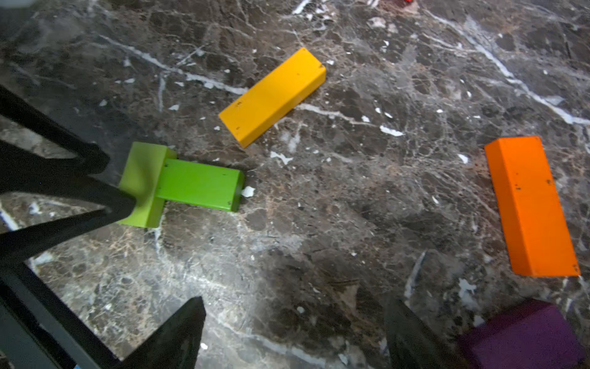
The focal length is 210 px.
Q1. Which way should the end effector shift to line up with the long yellow block at (263,105), left or right?
A1. Left

Q2. Where's the green block at (193,183) relative to the claw, left or right?
A2. Left

Q3. Is the orange block at (511,156) right of the gripper or left of it?
A3. Right

Q4. Along the approach axis only, how far from the fingertips to the green block at (193,183)? Give it in cm.
A4. 7.7 cm

Q5. What's the vertical misalignment between the gripper heading and the green block at (193,183), seen in the wrist cam? Give it in cm.
A5. 2.3 cm up

Q6. What up/down adjustment of the end effector, in its own frame, centers it on the orange block at (511,156)? Give it in cm.
A6. 4.2 cm up

